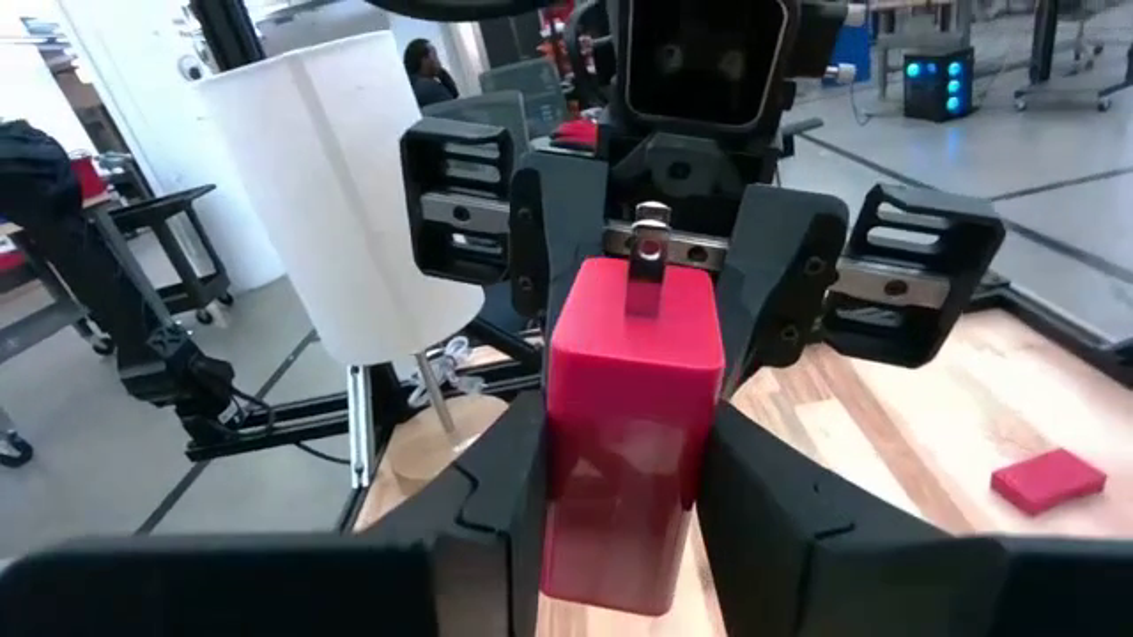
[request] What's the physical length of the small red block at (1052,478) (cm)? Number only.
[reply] 6.8
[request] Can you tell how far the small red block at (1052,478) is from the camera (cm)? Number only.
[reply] 42.6
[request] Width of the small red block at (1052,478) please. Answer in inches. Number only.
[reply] 1.6
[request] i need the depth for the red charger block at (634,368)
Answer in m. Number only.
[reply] 0.085
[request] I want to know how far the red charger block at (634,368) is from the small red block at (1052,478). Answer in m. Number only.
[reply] 0.503
